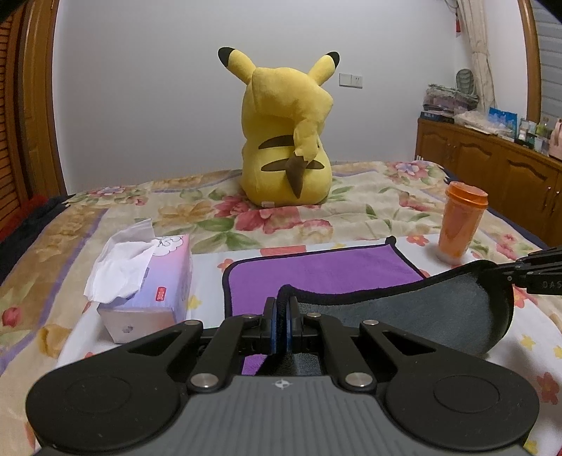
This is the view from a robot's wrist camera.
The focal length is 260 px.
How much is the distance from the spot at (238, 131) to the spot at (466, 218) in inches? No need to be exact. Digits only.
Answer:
54
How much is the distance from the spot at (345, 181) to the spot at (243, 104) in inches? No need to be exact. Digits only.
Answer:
16
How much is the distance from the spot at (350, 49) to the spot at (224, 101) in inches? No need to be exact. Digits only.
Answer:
35
